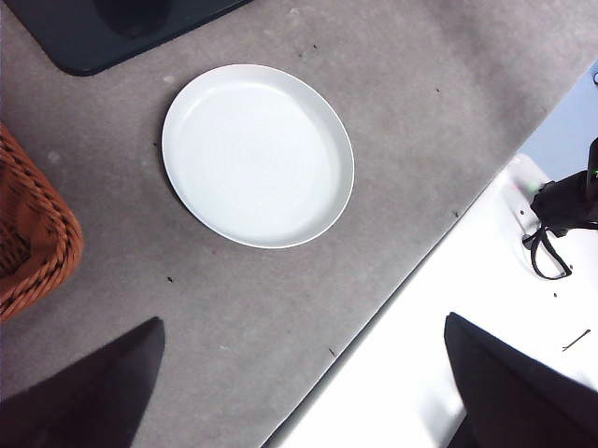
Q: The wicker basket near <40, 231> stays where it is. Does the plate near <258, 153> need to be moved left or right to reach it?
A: left
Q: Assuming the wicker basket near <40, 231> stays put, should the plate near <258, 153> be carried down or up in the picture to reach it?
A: down
